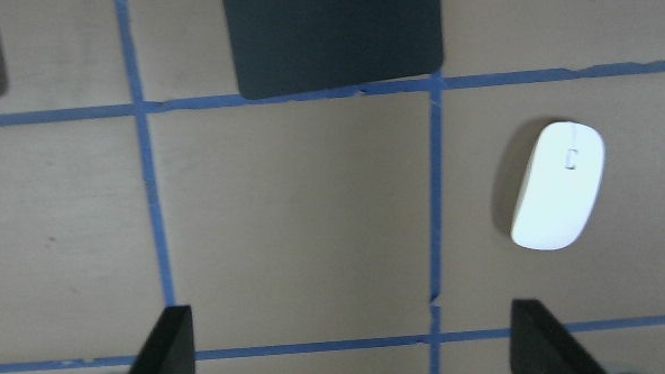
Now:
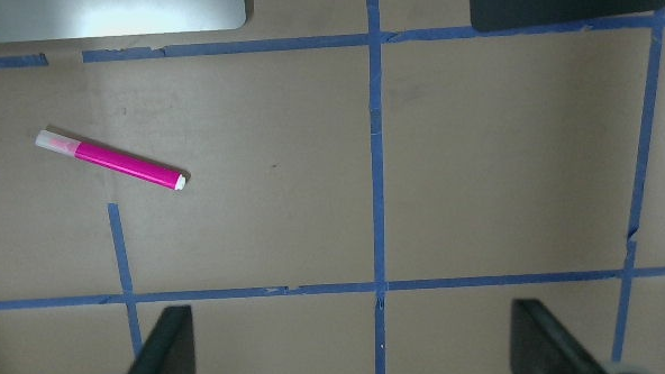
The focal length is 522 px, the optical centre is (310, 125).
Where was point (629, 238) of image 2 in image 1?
[432, 303]
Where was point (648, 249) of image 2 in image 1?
[453, 314]
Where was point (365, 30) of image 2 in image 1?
[129, 101]
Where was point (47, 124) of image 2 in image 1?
out of view
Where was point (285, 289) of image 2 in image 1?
[81, 361]
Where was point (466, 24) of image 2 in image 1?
[234, 92]
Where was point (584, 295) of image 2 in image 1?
[393, 361]
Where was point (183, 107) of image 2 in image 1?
out of view
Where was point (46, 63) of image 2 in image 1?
out of view
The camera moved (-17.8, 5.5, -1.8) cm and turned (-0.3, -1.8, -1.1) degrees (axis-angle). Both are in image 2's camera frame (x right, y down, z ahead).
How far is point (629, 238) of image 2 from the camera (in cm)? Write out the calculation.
Same point in image 1: (432, 303)
Lens distortion: small
With the camera's turn undone = (432, 303) rotated by (0.3, 1.8, 1.1) degrees = (446, 304)
Disparity in x = 446 - 629 = -183 px
Pixels from centre = 446 - 310 = 136 px
Depth = (focal length · move right - pixels from centre · move ahead) / disparity = (522 · (-17.8) - 136 · (-1.8)) / (-183) = (-9291.6 - (-244.8)) / (-183) = -9046.8 / (-183) = 49.4 cm
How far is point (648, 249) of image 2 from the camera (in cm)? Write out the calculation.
Same point in image 1: (453, 314)
Lens distortion: small
With the camera's turn undone = (453, 314) rotated by (0.3, 1.8, 1.1) degrees = (467, 315)
Disparity in x = 467 - 648 = -181 px
Pixels from centre = 467 - 310 = 157 px
Depth = (focal length · move right - pixels from centre · move ahead) / disparity = (522 · (-17.8) - 157 · (-1.8)) / (-181) = (-9291.6 - (-282.6)) / (-181) = -9009 / (-181) = 49.8 cm
